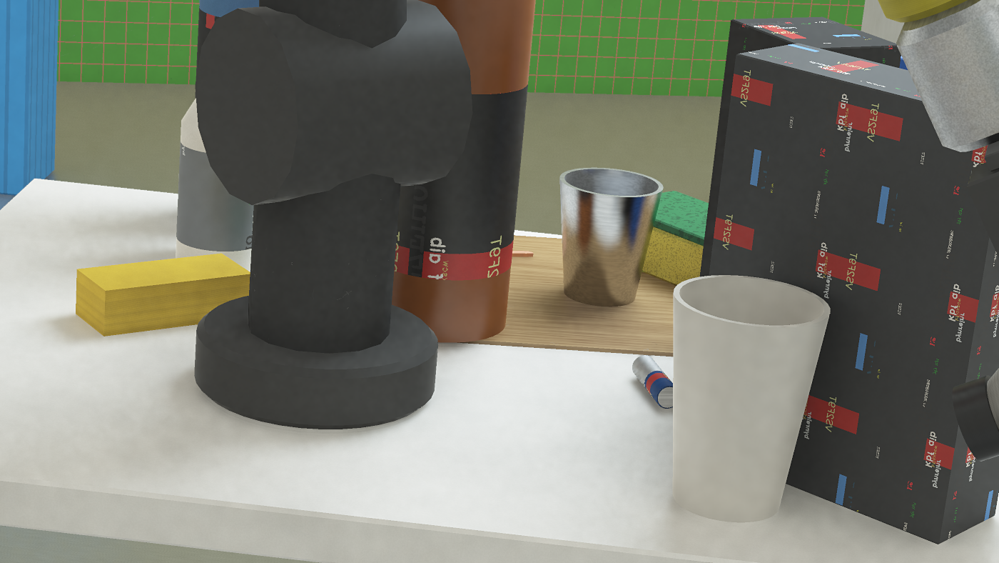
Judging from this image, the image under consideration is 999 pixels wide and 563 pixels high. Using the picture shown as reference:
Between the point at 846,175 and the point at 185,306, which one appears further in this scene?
the point at 185,306

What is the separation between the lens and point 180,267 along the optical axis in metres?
1.344

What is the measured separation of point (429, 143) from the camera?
1.189 metres

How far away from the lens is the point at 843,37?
1249 millimetres

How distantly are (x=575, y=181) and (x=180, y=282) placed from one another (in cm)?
28.0

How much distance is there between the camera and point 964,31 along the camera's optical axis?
74.4 centimetres

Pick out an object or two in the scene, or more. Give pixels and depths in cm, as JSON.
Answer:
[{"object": "battery", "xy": [653, 380], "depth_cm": 127.6}, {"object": "box", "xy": [885, 271], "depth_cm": 111.1}]

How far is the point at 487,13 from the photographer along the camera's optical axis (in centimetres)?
127.3

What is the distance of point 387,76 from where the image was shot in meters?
1.161

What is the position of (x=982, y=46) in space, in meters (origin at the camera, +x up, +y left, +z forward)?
(0.079, -0.164, 0.744)

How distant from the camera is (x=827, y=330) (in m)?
1.142

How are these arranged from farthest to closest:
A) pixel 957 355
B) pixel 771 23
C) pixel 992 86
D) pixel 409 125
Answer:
pixel 771 23, pixel 409 125, pixel 957 355, pixel 992 86

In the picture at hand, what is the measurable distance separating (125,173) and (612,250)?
2.921 meters

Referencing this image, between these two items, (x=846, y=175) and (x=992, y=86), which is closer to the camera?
(x=992, y=86)

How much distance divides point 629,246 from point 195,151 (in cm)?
28.5

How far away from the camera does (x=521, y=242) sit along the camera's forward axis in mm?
1542

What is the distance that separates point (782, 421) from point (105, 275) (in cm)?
43.9

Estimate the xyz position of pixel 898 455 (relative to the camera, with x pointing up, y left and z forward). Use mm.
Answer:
(-89, -205, 1126)
